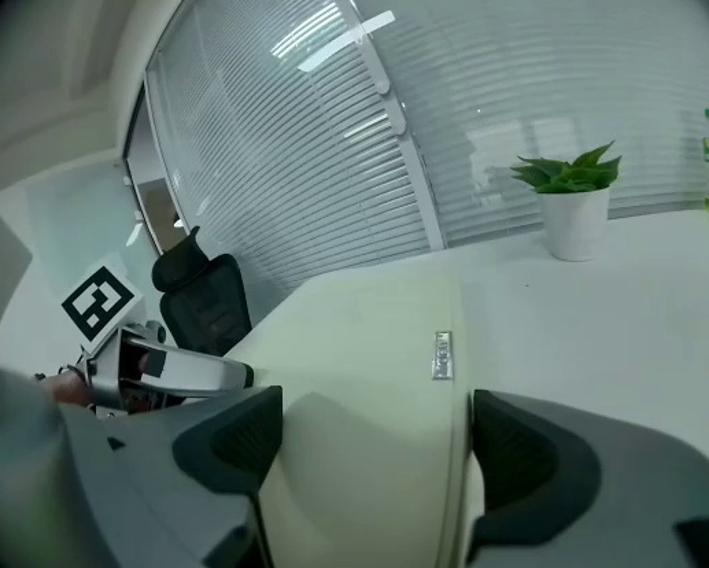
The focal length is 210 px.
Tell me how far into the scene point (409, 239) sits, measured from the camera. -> 19.7in.
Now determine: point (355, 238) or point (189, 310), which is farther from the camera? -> Point (189, 310).
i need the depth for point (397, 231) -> 19.9in.
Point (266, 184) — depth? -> 24.1in.
